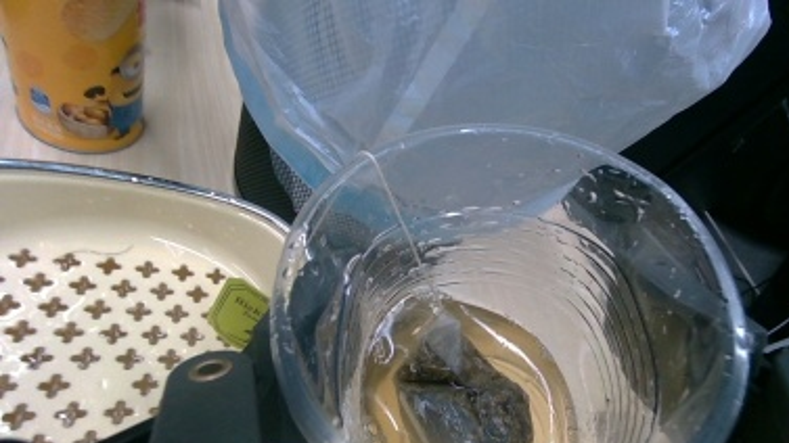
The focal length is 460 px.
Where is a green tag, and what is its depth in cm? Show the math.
Pixel: (235, 310)
Opposite edges: (220, 339), (251, 287)
Span in pixels = sqrt((251 - 220)**2 + (339 - 287)**2) = 61 px
Actual span ~ 2.5 cm
Depth = focal length * actual span / span in pixels = 460 * 2.5 / 61 = 18.9 cm
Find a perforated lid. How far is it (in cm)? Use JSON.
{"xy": [95, 322], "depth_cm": 16.2}
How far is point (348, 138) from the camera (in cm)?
21.2
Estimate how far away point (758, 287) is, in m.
2.026
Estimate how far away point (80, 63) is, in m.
0.249
